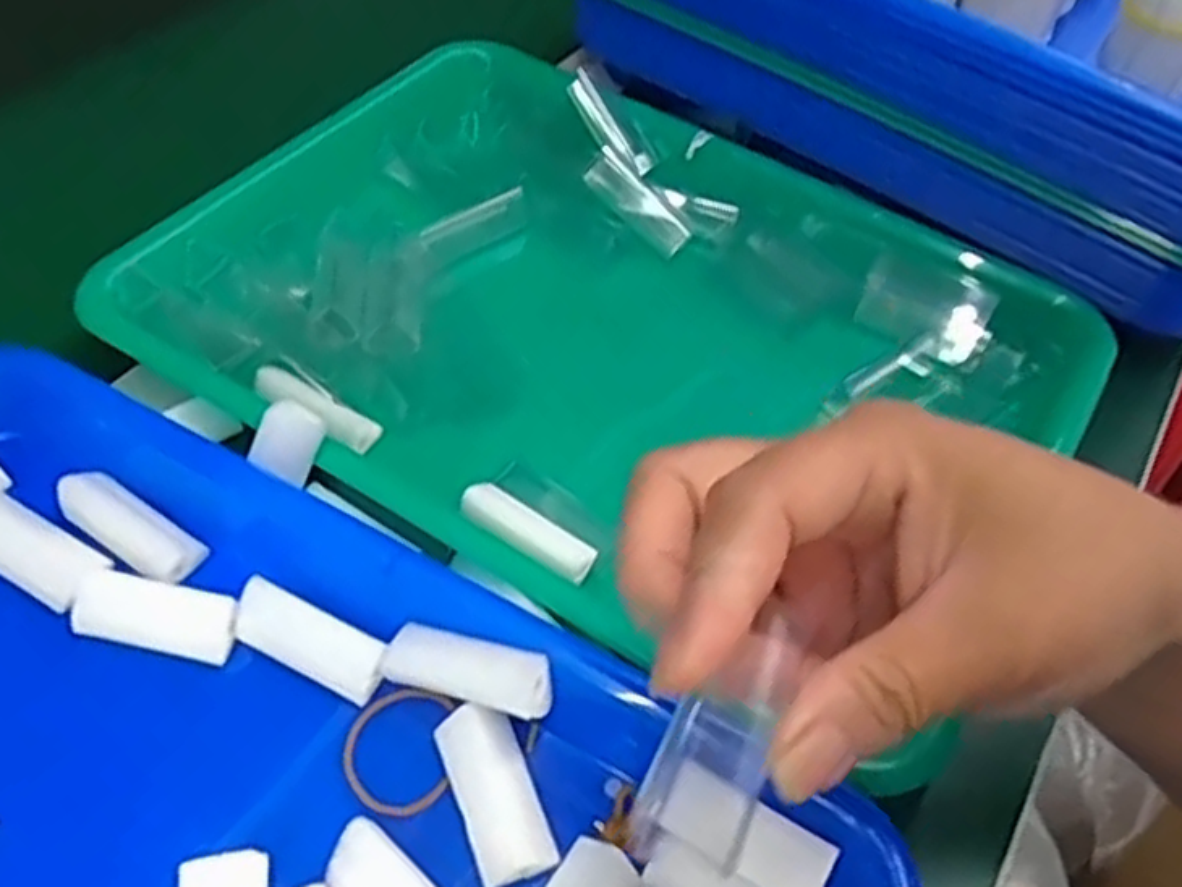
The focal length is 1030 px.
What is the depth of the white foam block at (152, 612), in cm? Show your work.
Endpoints: (74, 597), (233, 634)
True size ≈ 4.7 cm
Apparent size = sqrt((233 - 74)^2 + (634 - 597)^2) = 163 px
Distance from the camera = focal length * true size / apparent size = 1030 * 4.7 / 163 = 29.7 cm
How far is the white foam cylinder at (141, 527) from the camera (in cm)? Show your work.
Endpoints: (61, 478), (192, 572)
True size ≈ 4.9 cm
Apparent size = sqrt((192 - 61)^2 + (572 - 478)^2) = 161 px
Distance from the camera = focal length * true size / apparent size = 1030 * 4.9 / 161 = 31.3 cm
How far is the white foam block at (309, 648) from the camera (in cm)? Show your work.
Endpoints: (238, 602), (380, 679)
True size ≈ 4.7 cm
Apparent size = sqrt((380 - 238)^2 + (679 - 602)^2) = 162 px
Distance from the camera = focal length * true size / apparent size = 1030 * 4.7 / 162 = 29.9 cm
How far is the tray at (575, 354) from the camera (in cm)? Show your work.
Endpoints: (81, 289), (1115, 354)
True size ≈ 40.7 cm
Apparent size = sqrt((1115 - 81)^2 + (354 - 289)^2) = 1036 px
Distance from the camera = focal length * true size / apparent size = 1030 * 40.7 / 1036 = 40.5 cm
